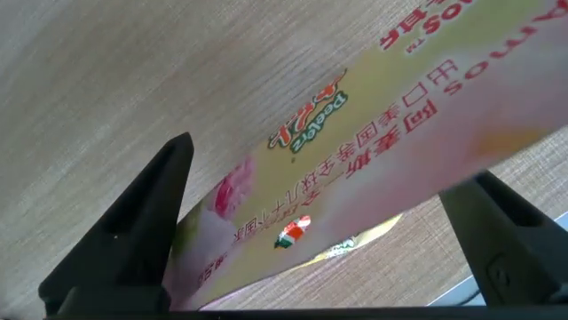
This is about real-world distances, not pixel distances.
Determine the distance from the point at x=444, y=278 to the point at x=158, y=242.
19.5 cm
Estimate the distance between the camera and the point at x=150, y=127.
22.2 cm
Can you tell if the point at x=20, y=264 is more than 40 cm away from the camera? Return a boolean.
false
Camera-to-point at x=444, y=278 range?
19.9 cm
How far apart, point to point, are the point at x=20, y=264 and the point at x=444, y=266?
33.5 cm
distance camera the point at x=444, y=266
19.8 cm
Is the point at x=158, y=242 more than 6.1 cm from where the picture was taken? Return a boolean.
true
